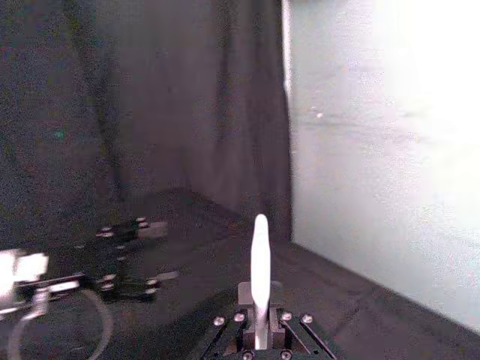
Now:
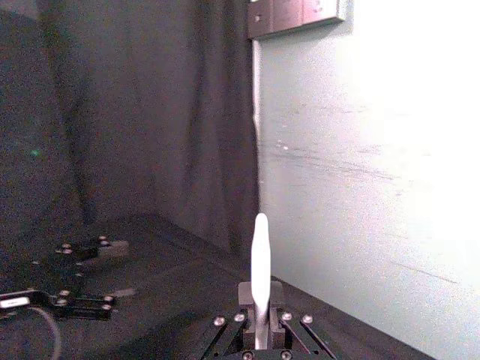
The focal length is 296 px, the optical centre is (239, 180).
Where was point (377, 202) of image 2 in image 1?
[422, 172]
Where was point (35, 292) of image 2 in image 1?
[83, 276]
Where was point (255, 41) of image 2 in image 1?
[284, 0]
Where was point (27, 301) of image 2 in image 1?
[76, 285]
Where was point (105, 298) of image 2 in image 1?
[148, 282]
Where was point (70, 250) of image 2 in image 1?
[111, 233]
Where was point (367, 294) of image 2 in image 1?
[408, 266]
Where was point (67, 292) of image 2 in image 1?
[112, 277]
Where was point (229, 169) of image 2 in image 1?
[260, 140]
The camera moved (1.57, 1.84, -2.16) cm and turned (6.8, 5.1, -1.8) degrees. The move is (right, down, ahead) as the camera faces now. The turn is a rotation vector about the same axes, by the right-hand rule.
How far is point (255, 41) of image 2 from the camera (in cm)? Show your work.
Same point in image 1: (284, 0)
Lens distortion: small
With the camera's turn undone = (284, 0) rotated by (-6.8, -5.1, 1.8) degrees = (260, 48)
Shift in y = 48 - 41 = 7 px, too small to triangulate
Estimated depth ≈ 82.0 cm
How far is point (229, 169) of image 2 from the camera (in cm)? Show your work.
Same point in image 1: (260, 140)
Lens distortion: small
With the camera's turn undone = (260, 140) rotated by (-6.8, -5.1, 1.8) degrees = (234, 176)
Shift in y = 176 - 169 = 7 px, too small to triangulate
Estimated depth ≈ 88.3 cm
